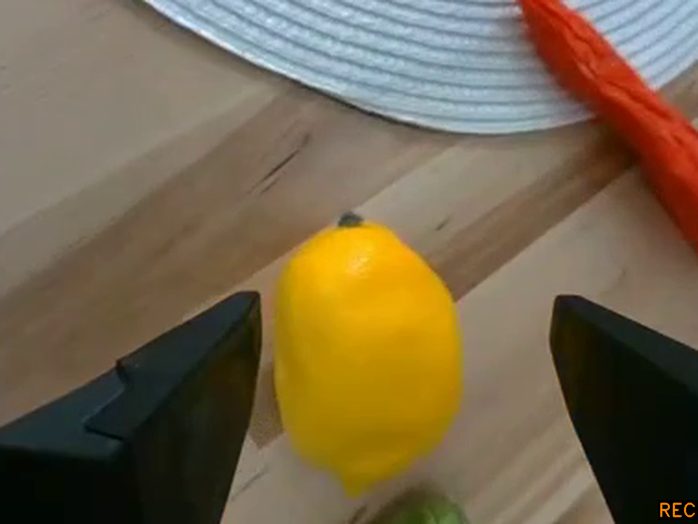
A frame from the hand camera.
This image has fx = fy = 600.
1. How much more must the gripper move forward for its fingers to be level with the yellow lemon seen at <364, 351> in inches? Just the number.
0.8
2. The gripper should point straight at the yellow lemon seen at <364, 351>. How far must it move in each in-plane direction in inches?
left: 0.4, down: 0.7
